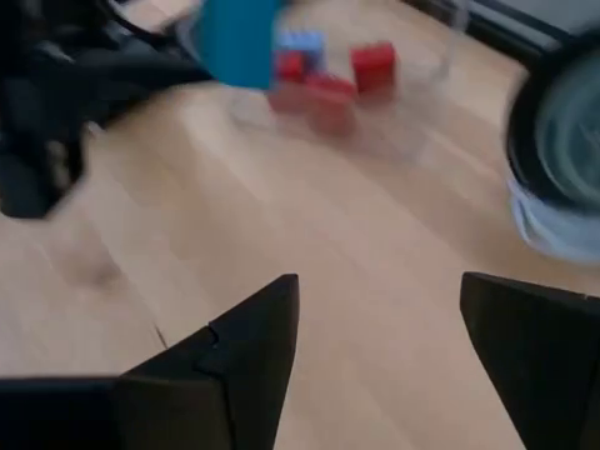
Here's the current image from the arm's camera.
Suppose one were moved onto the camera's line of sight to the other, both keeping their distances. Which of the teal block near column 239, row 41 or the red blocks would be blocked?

the red blocks

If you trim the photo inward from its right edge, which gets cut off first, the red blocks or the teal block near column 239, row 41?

the red blocks

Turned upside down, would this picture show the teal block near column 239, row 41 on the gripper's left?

no

